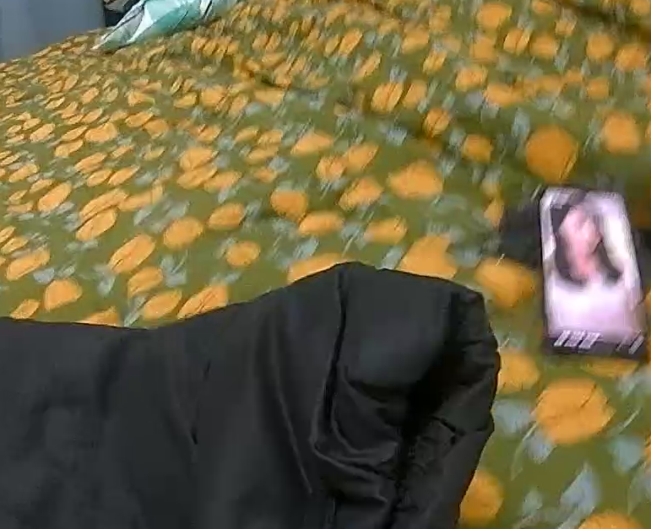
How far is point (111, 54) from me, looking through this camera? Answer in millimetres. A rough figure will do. Looks like 1239 mm.
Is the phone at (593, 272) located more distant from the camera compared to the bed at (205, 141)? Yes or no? No
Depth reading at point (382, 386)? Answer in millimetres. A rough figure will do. It's 100 mm away.
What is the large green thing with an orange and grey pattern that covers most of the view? It is a patterned cloth, like a bedspread.
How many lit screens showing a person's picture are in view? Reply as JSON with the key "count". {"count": 1}
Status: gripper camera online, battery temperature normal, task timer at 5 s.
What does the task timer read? 5 s
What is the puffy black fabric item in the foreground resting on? It is resting on the green and orange patterned cloth.
